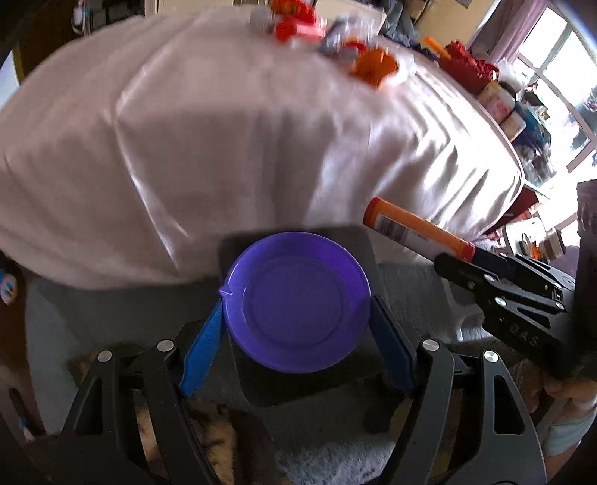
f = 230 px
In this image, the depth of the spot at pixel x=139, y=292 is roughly 37.5cm.
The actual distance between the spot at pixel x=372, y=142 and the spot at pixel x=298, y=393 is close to 24.6cm.
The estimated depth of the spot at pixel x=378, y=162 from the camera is 19.7cm.
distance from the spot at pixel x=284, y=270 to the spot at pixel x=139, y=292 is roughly 41.1cm
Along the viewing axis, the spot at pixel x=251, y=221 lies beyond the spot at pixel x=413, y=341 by 16.8cm.
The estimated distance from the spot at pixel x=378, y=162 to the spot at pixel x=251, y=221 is 14.4cm.
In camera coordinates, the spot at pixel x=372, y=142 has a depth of 17.4cm.
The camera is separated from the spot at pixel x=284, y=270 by 12.8cm.
